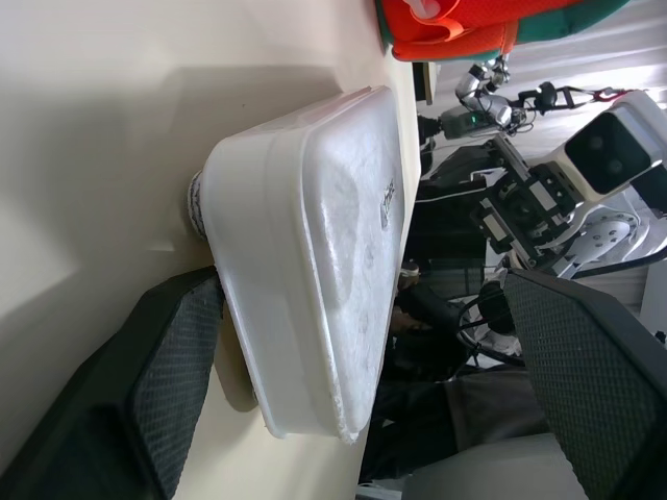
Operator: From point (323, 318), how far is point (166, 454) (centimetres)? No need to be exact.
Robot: 4 cm.
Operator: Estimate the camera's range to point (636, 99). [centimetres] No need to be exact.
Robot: 24 cm.
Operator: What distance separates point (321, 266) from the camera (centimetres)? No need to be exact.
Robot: 8 cm.
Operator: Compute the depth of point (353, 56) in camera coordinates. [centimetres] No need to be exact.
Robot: 25 cm.
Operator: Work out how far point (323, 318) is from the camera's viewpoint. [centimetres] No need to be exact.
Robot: 8 cm.
